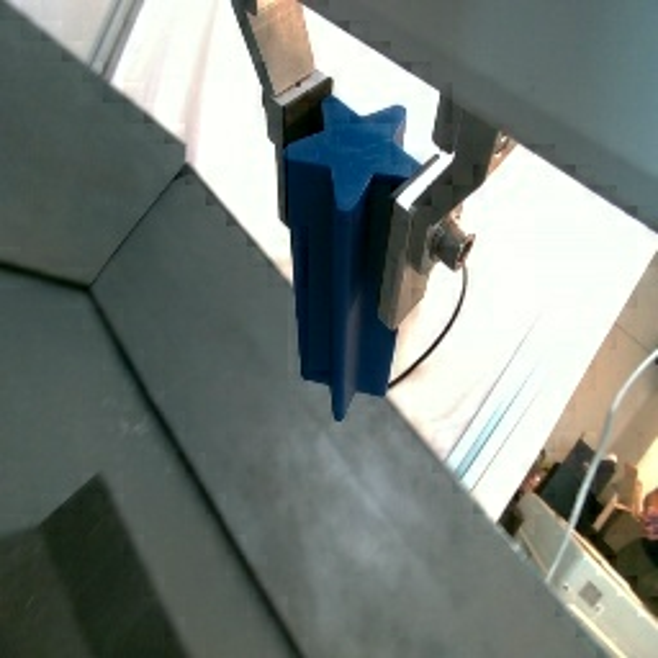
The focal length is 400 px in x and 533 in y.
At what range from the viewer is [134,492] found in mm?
332

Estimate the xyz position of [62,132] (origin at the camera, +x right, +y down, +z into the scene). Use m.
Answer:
(-0.298, -0.173, 0.460)

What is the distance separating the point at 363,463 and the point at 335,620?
11.5 cm

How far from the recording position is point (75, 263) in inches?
18.54

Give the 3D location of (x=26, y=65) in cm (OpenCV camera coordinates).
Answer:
(-31.5, -21.4, 42.8)

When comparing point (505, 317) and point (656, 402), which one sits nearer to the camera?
point (505, 317)

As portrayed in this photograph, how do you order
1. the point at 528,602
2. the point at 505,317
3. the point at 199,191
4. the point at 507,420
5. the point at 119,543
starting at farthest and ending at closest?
the point at 199,191 → the point at 505,317 → the point at 507,420 → the point at 528,602 → the point at 119,543

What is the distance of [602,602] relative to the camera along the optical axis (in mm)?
1003

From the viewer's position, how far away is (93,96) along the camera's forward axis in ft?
1.624

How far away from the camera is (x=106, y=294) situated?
0.485 meters

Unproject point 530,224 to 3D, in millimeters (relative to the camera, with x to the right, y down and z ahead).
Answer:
(269, -103, 513)

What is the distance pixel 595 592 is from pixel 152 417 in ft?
3.699

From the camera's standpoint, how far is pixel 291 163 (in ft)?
0.399

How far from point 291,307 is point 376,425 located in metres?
0.155

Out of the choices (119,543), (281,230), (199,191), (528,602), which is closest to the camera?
(119,543)

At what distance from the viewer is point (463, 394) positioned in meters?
0.515

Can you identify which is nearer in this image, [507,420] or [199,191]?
[507,420]

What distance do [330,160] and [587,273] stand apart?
47.1cm

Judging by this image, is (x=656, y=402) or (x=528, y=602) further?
(x=656, y=402)

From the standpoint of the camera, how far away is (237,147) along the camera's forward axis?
2.298ft

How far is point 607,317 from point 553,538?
781 millimetres

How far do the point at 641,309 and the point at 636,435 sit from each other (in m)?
0.910

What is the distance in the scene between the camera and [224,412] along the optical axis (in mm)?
423
